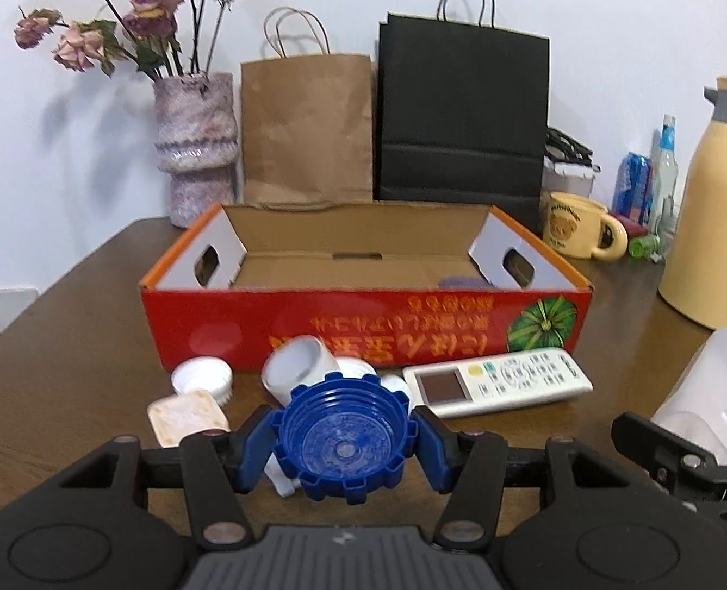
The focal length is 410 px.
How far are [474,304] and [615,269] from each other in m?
0.390

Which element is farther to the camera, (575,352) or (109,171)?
(109,171)

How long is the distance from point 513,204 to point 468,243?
0.531ft

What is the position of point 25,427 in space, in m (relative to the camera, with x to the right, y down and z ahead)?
(-0.239, 0.092, 0.202)

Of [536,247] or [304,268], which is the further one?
[304,268]

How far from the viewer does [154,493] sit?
0.589 feet

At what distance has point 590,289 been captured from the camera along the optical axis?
27.1 centimetres

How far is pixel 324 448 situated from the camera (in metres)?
0.136

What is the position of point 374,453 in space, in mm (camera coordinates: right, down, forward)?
(4, 55, 134)

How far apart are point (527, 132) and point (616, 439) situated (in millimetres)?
517

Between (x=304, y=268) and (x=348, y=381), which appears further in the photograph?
(x=304, y=268)

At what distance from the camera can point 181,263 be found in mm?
306

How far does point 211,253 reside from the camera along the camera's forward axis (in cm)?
38.1

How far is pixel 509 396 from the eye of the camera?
243mm

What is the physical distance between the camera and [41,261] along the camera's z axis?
694 millimetres

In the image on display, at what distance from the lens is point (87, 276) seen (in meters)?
0.425

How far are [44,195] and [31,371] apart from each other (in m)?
0.598

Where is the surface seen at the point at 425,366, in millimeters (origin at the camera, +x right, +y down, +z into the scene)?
(45, 51, 285)

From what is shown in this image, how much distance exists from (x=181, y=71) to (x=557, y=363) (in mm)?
575

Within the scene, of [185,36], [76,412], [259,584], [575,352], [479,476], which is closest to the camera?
[259,584]

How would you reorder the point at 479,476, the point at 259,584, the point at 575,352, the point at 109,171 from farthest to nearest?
the point at 109,171 → the point at 575,352 → the point at 479,476 → the point at 259,584

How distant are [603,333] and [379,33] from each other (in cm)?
51.7

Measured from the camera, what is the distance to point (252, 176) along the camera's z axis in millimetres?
615
